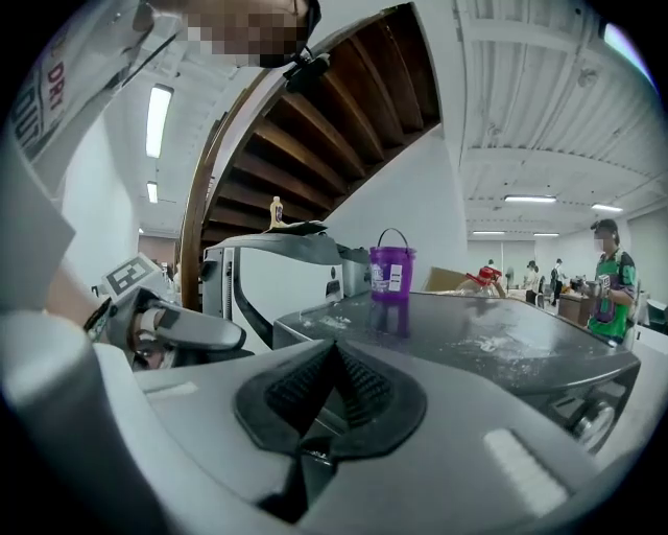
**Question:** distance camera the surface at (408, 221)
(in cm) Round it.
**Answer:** 146

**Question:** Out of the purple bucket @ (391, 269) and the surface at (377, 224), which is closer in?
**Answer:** purple bucket @ (391, 269)

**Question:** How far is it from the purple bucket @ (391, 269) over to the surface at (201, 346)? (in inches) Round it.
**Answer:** 19

